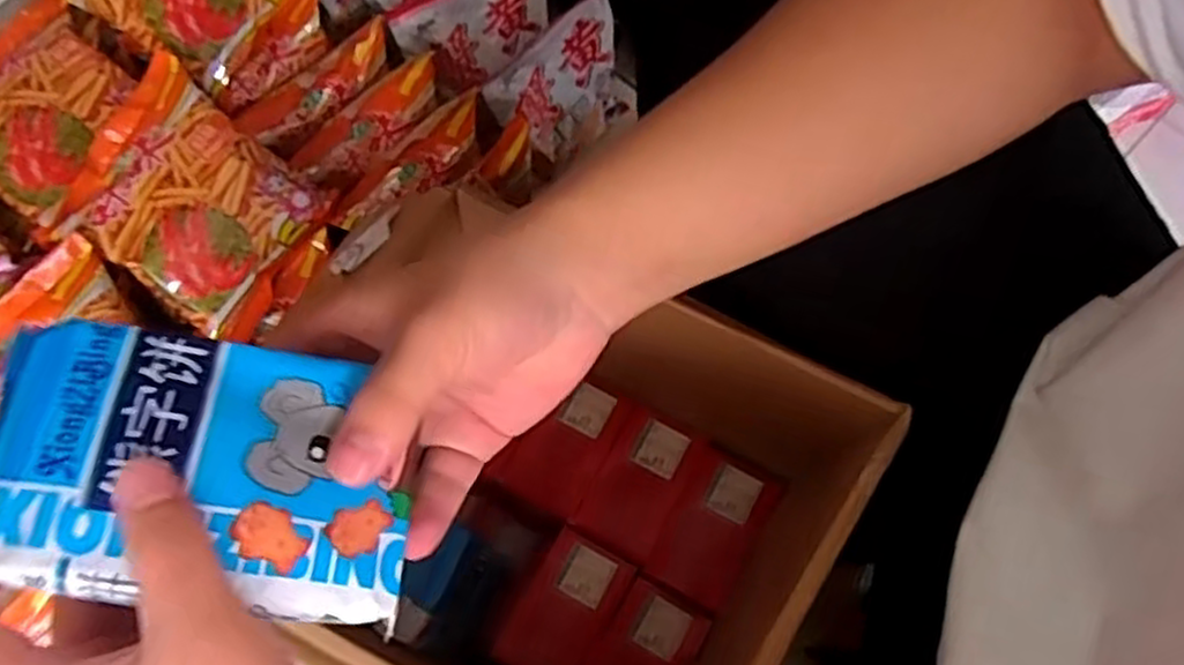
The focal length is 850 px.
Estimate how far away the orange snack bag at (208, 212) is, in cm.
55.6
